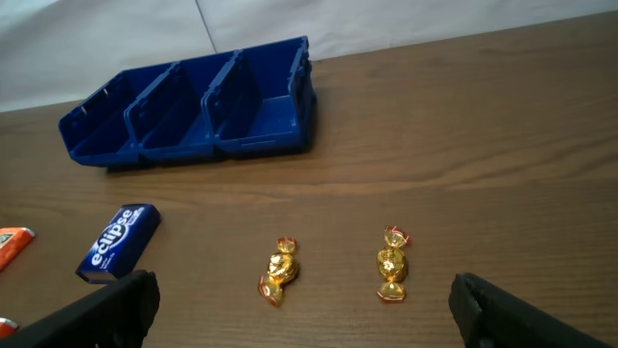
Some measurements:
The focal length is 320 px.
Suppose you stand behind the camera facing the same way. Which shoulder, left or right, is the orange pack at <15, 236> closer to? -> Left.
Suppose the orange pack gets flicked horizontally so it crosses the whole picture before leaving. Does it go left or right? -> Right.
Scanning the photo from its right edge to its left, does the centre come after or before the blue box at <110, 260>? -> Before.
